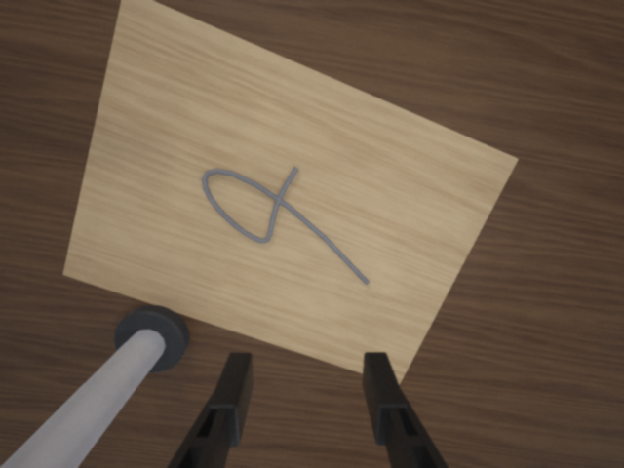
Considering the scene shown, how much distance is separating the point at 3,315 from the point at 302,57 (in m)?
0.500

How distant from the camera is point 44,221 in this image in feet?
1.176

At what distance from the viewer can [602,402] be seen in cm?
43.3

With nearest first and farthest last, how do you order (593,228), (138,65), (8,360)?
(138,65)
(593,228)
(8,360)

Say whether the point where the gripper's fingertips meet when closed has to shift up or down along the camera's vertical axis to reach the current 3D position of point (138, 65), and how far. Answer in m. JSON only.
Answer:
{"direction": "up", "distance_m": 0.225}

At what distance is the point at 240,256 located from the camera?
1.221ft

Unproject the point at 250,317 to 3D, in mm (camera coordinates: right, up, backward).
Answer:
(-82, -111, -392)

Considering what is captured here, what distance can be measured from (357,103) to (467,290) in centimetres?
27.5

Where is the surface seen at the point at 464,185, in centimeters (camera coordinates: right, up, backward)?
(18.5, 5.9, -35.7)

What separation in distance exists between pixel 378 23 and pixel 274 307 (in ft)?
1.157

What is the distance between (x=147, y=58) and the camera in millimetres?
320

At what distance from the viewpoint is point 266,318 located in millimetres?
392

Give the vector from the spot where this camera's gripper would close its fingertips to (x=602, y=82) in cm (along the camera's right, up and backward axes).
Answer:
(33.0, 21.3, -24.3)

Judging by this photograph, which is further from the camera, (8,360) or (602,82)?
(8,360)

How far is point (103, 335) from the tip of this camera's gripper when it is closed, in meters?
0.423

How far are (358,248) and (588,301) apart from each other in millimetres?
322

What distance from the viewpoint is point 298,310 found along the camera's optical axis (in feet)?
1.281

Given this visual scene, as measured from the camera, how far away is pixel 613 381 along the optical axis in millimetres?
425

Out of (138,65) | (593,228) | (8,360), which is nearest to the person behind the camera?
(138,65)

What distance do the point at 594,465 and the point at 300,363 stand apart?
1.622ft

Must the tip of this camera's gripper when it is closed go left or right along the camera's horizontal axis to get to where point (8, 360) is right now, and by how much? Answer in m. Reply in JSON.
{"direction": "left", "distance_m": 0.412}

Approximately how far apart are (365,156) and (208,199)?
0.193m

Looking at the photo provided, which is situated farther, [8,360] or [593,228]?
[8,360]

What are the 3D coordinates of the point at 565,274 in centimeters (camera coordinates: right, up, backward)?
(33.3, -5.3, -38.6)

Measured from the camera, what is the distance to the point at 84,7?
30.8 centimetres

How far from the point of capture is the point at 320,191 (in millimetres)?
355
